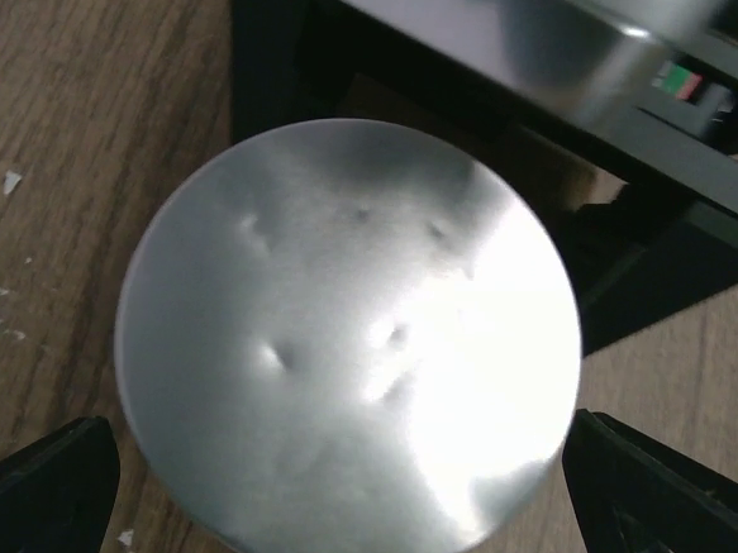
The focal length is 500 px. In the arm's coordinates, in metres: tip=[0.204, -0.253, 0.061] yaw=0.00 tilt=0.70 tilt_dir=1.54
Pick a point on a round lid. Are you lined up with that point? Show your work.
Round lid: at (348, 330)
Going straight down, the gripper lands at: (341, 445)
Error right in the picture ≈ 0.002 m
Error up in the picture ≈ 0.020 m
Picture right, in the arm's axes = (cos(yaw), sin(yaw)) = (cos(0.00), sin(0.00)) = (1.000, 0.000)
Picture up, in the arm's axes = (-sin(yaw), cos(yaw)) = (0.000, 1.000)
Move = error right · picture right + error up · picture up = 0.002 · (1.000, 0.000) + 0.020 · (0.000, 1.000) = (0.002, 0.020) m
Target = tip + move = (0.204, -0.253) + (0.002, 0.020) = (0.206, -0.233) m
Distance to move = √(0.002² + 0.020²) = 0.02010 m
Lined up (within 0.02 m)? 0.02010 ≥ 0.02, so no
